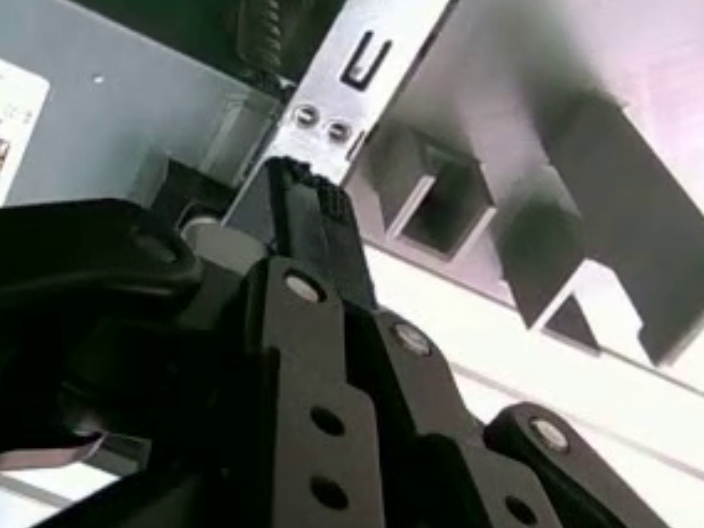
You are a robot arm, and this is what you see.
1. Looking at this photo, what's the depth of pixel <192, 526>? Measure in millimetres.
About 83mm.
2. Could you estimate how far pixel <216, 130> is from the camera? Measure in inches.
About 8.2in.
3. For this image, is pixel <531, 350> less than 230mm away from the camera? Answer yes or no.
No.
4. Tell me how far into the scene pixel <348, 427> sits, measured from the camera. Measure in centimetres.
About 9.6cm.
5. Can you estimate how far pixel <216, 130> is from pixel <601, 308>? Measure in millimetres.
About 261mm.
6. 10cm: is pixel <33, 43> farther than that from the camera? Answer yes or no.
Yes.
